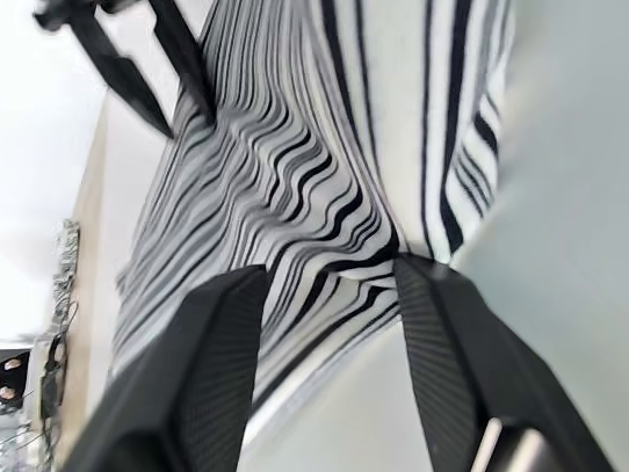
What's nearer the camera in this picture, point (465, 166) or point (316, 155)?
point (465, 166)
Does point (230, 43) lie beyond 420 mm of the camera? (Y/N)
N
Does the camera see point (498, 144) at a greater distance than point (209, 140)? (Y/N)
N
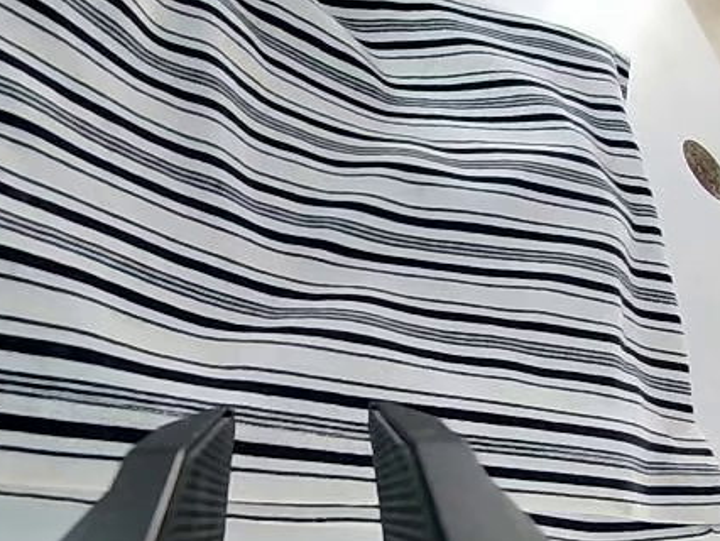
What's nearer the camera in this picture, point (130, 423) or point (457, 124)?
point (130, 423)
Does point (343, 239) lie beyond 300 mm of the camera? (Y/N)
N
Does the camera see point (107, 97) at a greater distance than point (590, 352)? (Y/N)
N
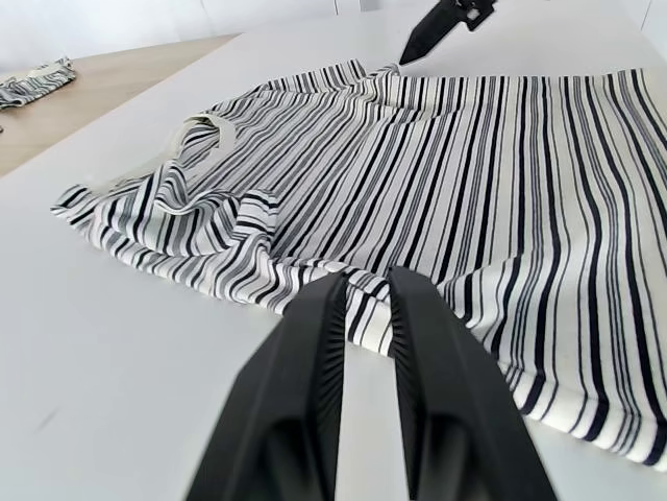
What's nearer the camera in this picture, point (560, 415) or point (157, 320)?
point (560, 415)
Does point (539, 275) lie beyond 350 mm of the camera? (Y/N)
N
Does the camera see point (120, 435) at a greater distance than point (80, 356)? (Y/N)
N
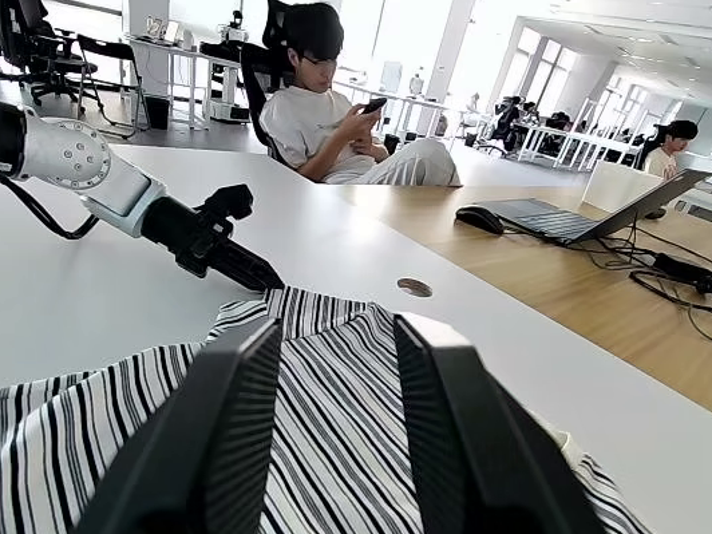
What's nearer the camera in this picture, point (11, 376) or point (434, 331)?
point (434, 331)
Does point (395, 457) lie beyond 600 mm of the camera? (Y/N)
N
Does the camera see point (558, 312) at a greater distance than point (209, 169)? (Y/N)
N
